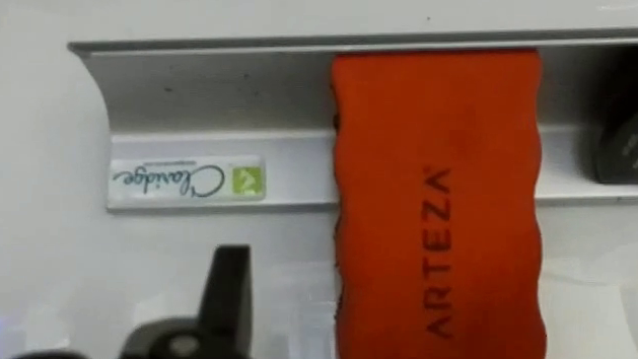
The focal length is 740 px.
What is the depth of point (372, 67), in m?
0.20
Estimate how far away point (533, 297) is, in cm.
18.5
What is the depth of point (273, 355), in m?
0.24
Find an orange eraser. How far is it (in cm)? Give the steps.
Pixel: (440, 335)
Opposite edges: (337, 249), (540, 245)
Size in pixels = √((540 - 337)² + (249 - 245)²) = 203 px
Actual size ≈ 5.1 cm
Depth = focal length · actual size / size in pixels = 740 · 5.1 / 203 = 18.6 cm
